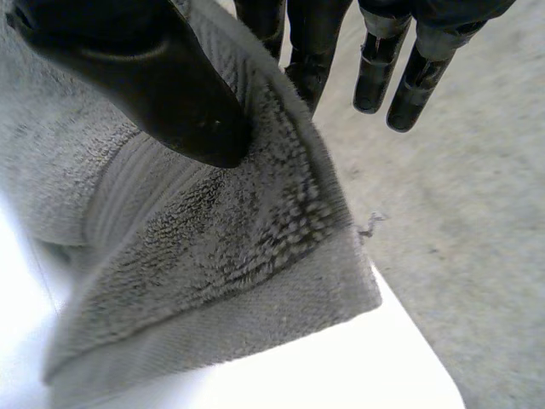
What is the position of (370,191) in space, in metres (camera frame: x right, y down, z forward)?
(0.194, -0.020, 0.649)

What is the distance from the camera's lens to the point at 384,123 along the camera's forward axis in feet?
2.053

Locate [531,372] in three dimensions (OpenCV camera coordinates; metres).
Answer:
(0.415, 0.271, 0.528)

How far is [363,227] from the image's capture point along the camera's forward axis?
66.3 cm

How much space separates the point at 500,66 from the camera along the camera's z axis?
20.61 inches

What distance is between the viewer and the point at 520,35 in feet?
1.663

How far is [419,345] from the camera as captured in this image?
0.585 metres

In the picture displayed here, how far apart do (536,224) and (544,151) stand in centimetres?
11.2

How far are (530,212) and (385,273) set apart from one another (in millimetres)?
252

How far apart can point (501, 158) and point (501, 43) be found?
0.584ft

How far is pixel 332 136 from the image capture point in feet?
2.242

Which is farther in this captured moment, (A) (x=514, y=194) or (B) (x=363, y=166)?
(B) (x=363, y=166)

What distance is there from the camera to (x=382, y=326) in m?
0.545

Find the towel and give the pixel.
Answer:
[197, 265]

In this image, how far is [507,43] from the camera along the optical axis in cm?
51.6

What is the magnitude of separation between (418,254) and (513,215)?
0.160 m
